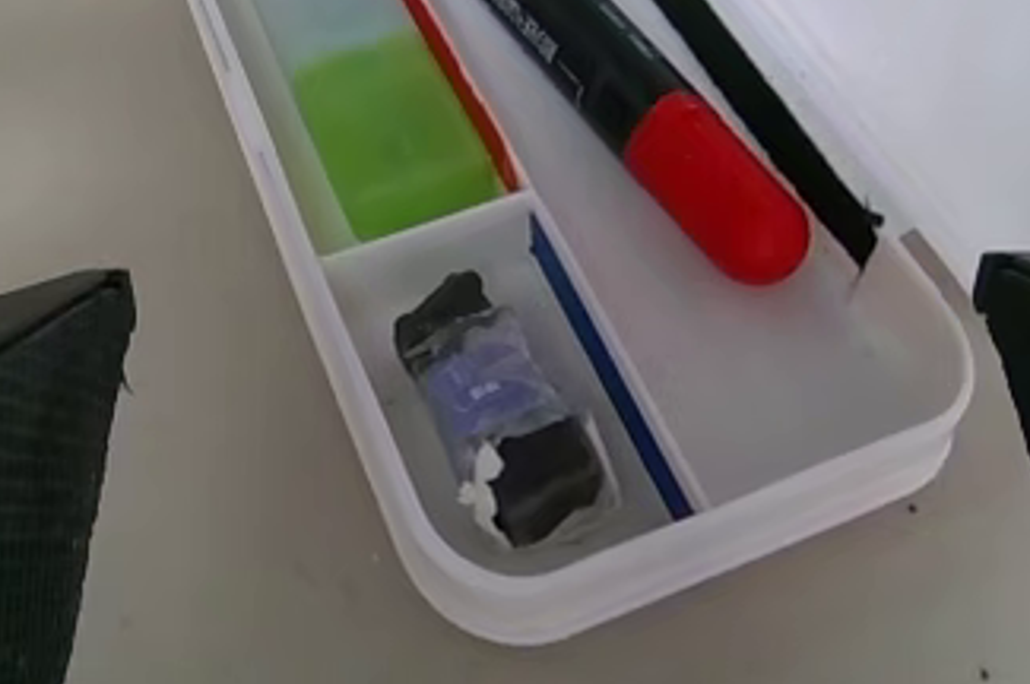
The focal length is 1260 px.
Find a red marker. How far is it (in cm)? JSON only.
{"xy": [600, 61], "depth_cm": 22.3}
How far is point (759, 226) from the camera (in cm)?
20.4
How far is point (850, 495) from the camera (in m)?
0.18
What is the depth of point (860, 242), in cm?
20.1
